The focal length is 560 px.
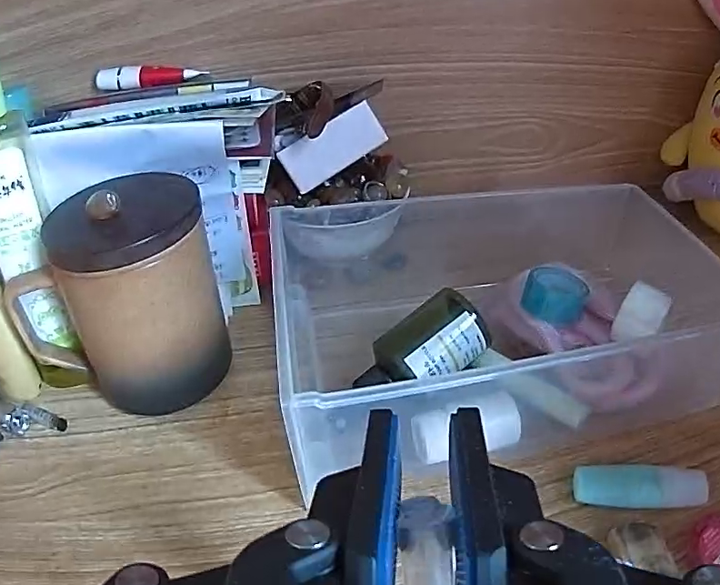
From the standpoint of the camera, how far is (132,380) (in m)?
0.282

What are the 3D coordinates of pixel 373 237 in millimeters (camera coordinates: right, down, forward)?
(8, -35, 360)

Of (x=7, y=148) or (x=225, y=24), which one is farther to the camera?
(x=225, y=24)

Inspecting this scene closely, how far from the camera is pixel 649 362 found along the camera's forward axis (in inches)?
9.35

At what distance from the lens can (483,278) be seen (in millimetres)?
387

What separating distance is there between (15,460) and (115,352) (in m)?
0.103

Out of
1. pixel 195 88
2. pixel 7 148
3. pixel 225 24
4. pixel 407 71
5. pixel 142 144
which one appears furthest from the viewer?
pixel 407 71

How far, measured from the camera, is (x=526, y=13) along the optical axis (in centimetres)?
40.4

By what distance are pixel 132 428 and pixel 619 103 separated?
48.2 cm

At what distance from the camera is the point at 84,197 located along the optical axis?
10.91 inches

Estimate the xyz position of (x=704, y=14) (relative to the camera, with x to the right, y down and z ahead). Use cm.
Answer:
(32.3, -27.1, 41.3)

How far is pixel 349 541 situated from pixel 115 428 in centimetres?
26.6

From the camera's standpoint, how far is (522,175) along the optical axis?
49.0 cm

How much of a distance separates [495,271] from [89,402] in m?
0.285

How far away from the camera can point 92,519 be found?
0.809 ft

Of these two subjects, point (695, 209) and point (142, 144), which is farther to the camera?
point (695, 209)

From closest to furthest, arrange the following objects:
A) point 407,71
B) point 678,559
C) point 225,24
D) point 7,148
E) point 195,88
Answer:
point 678,559 → point 7,148 → point 195,88 → point 225,24 → point 407,71

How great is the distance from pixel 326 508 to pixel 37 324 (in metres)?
0.275

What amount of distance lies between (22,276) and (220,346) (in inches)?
4.80

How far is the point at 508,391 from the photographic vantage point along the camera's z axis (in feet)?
0.754

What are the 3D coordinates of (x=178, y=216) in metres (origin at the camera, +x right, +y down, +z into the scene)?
(-0.087, -0.035, 0.255)

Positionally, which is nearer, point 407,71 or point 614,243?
point 614,243

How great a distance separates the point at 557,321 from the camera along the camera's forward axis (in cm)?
30.5
